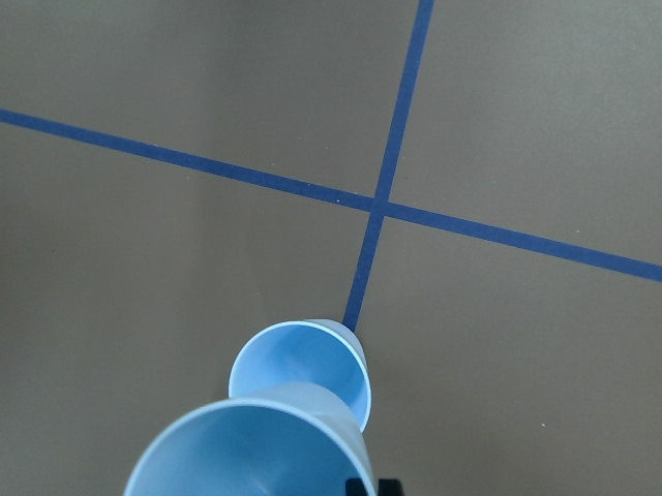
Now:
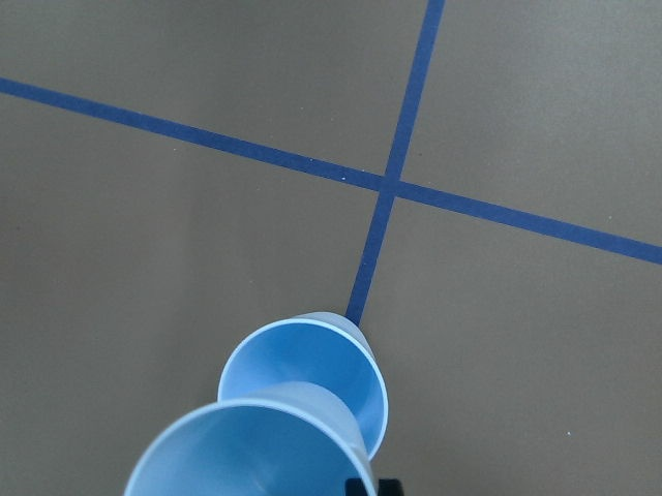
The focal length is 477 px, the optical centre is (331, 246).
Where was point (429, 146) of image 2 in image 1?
[414, 170]
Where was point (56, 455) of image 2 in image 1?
[92, 449]
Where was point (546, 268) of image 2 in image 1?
[521, 278]
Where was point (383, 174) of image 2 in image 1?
[373, 196]
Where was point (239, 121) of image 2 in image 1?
[244, 151]
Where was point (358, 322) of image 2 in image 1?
[354, 329]
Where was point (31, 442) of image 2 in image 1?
[70, 438]
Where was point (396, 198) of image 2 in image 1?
[385, 218]
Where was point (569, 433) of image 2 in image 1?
[544, 425]
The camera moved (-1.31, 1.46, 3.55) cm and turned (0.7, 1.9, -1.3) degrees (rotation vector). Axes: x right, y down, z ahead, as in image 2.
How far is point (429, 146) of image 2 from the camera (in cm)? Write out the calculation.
Same point in image 1: (414, 170)
Lens distortion: small
Corrected for the turn = (414, 170) rotated by (-0.7, -1.9, 1.3) degrees = (399, 178)
Shift in y = 178 - 146 = 32 px
Pixels from centre = 178 - 246 = -68 px
Depth = (focal length * move down - pixels from centre * move ahead) / shift = (477 * 1.46 - (-68) * 3.55) / 32 = (696.42 - (-241.4)) / 32 = 937.82 / 32 = 29.3 cm
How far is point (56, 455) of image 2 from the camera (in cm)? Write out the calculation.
Same point in image 1: (92, 449)
Lens distortion: small
Corrected for the turn = (92, 449) rotated by (-0.7, -1.9, 1.3) degrees = (66, 454)
Shift in x = 66 - 56 = 10 px
Pixels from centre = 66 - 331 = -265 px
Depth = (focal length * move right - pixels from centre * move ahead) / shift = (477 * (-1.31) - (-265) * 3.55) / 10 = (-624.87 - (-940.75)) / 10 = 315.88 / 10 = 31.6 cm
